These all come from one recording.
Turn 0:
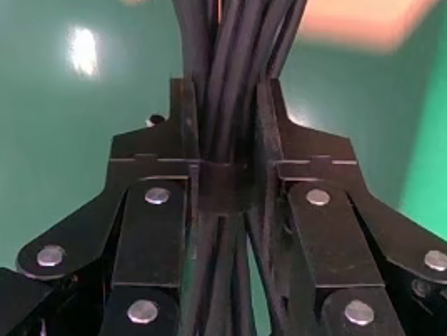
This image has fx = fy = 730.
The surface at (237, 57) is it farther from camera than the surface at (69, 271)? Yes.
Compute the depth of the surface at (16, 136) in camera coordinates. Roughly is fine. 69 cm.
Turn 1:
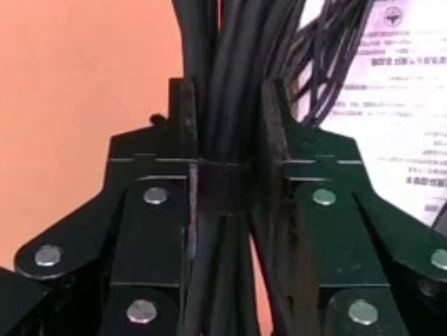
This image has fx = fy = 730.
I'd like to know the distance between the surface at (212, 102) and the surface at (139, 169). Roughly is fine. 3 cm.
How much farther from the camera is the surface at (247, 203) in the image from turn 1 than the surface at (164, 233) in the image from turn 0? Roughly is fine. 4 cm.
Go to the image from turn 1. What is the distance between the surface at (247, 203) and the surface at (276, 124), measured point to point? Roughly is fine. 2 cm.
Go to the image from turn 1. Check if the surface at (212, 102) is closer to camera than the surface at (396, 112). Yes.
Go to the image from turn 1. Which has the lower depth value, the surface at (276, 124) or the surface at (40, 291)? The surface at (40, 291).
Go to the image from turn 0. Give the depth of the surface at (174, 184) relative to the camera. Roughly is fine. 13 cm.
